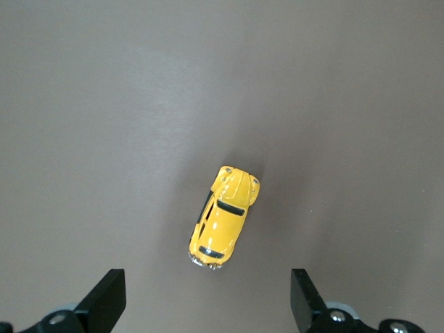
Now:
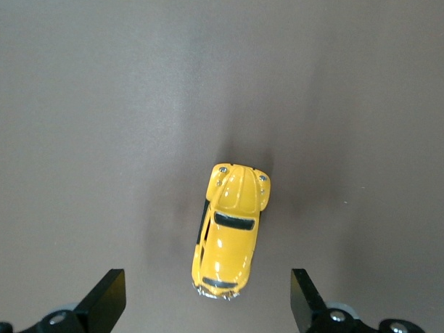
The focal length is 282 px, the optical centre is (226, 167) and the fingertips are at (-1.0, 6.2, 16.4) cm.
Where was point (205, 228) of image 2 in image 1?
[208, 210]
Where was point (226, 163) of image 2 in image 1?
[230, 166]
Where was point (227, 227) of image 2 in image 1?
[225, 211]
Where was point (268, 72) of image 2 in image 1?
[272, 104]
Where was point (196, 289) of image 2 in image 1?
[191, 257]
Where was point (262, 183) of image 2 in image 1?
[254, 185]
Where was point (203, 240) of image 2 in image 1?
[205, 219]
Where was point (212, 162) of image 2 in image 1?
[219, 164]
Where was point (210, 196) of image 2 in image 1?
[215, 188]
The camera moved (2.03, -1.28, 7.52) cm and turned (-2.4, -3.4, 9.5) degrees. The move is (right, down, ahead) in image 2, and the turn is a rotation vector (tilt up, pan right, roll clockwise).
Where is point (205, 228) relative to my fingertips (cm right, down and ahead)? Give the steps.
In image 1: (208, 210)
Lens distortion: small
With the camera's turn undone = (208, 210) rotated by (2.4, 3.4, -9.5) degrees = (231, 199)
Parallax in y = 199 - 228 = -29 px
Pixels from centre = 199 - 167 = 32 px
Depth = (focal length × move down - pixels from centre × move ahead) / parallax = (282 × (-1.28) - 32 × 7.52) / (-29) = (-360.96 - 240.64) / (-29) = -601.6 / (-29) = 20.7 cm
Right of the camera = (x - centre x) × depth / focal length = (205 - 226) × 20.7 / 282 = -1.5 cm
Down from the camera = (y - centre y) × depth / focal length = (228 - 167) × 20.7 / 282 = 4.5 cm
Offset = (right, down, depth) - fingertips = (-1.5, 4.5, 20.7) - (-1.0, 6.2, 16.4) = (-0.5, -1.7, 4.3) cm
Is that point where the fingertips would close? no
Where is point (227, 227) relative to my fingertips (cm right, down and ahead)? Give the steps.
In image 1: (225, 211)
Lens distortion: small
With the camera's turn undone = (225, 211) rotated by (2.4, 3.4, -9.5) degrees = (248, 197)
Parallax in y = 197 - 227 = -30 px
Pixels from centre = 197 - 167 = 30 px
Depth = (focal length × move down - pixels from centre × move ahead) / parallax = (282 × (-1.28) - 30 × 7.52) / (-30) = (-360.96 - 225.6) / (-30) = -586.56 / (-30) = 19.6 cm
Right of the camera = (x - centre x) × depth / focal length = (227 - 226) × 19.6 / 282 = 0.1 cm
Down from the camera = (y - centre y) × depth / focal length = (227 - 167) × 19.6 / 282 = 4.2 cm
Offset = (right, down, depth) - fingertips = (0.1, 4.2, 19.6) - (-1.0, 6.2, 16.4) = (1.1, -2.0, 3.2) cm
Is that point where the fingertips would close? no
